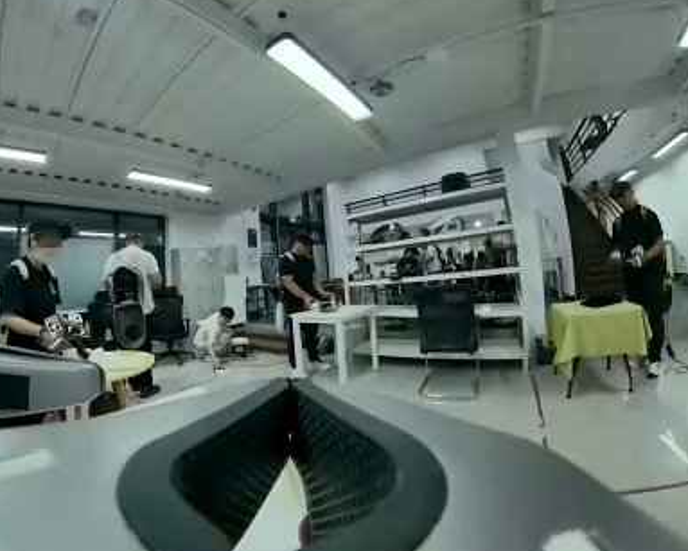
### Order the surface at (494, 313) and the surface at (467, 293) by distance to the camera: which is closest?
the surface at (467, 293)

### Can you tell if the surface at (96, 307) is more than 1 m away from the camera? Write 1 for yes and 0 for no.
1

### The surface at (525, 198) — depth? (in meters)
2.73 m

